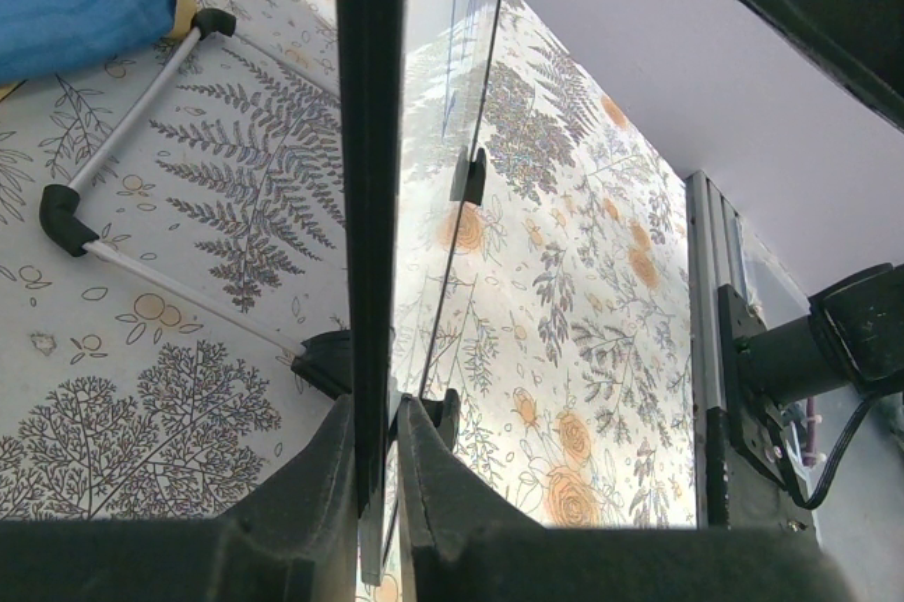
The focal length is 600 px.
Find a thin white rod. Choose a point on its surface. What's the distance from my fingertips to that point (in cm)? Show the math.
Where the fingertips would meet: pixel (381, 409), depth ≈ 14.9 cm
Thin white rod: pixel (97, 246), depth ≈ 20.3 cm
Ahead = object depth − fingertip depth = 20.3 − 14.9 = 5.4 cm
Right of the fingertips ≈ -9.7 cm
Down from the fingertips ≈ -4.8 cm
Total distance = √(ahead² + right² + down²) = √(5.4² + (-9.7)² + (-4.8)²) = 12.1 cm
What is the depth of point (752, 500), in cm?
41.8
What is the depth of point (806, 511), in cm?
46.5
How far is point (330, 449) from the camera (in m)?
0.105
